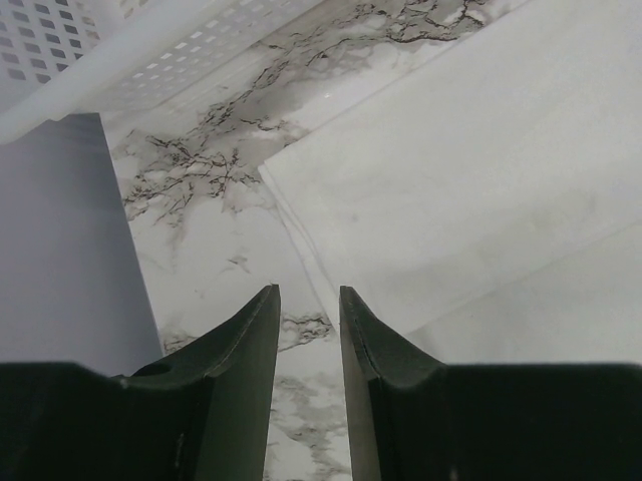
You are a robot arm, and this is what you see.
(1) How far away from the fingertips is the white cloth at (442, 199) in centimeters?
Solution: 11.0
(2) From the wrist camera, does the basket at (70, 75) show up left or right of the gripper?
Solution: left
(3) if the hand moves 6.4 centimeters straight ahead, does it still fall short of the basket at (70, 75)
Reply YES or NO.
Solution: YES
